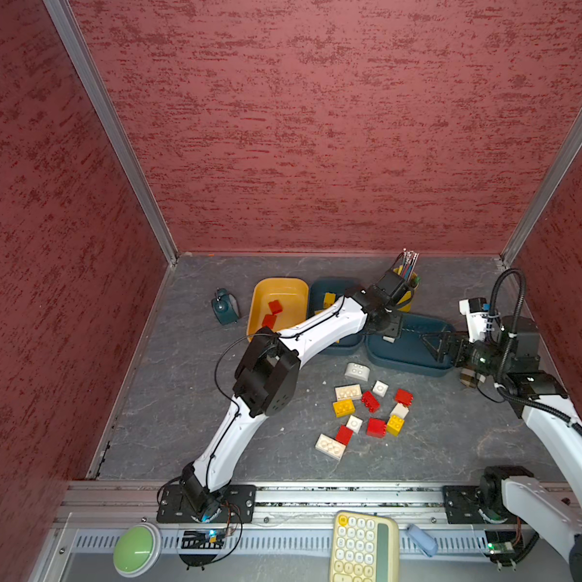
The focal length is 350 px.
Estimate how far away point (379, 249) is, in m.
1.277
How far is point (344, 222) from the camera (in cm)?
117.4
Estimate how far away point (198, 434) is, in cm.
85.0
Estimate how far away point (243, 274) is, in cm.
119.4
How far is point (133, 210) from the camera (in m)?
1.051
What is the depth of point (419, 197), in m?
1.095
